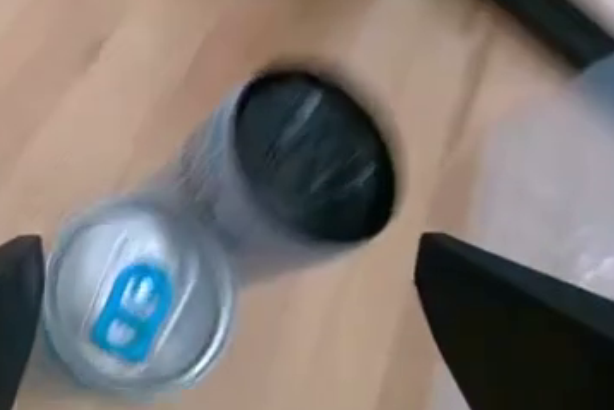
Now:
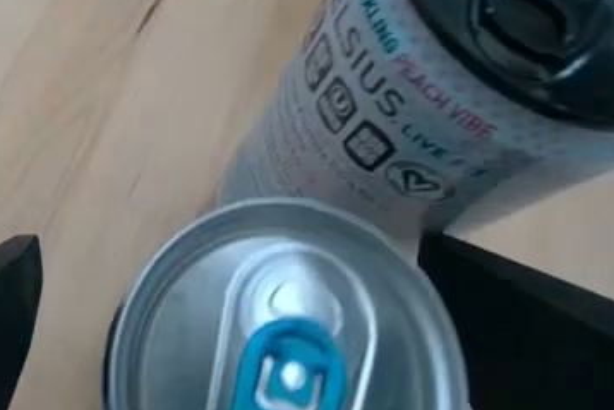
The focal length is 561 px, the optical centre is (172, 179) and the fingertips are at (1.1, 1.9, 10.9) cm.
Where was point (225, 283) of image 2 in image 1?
[114, 238]
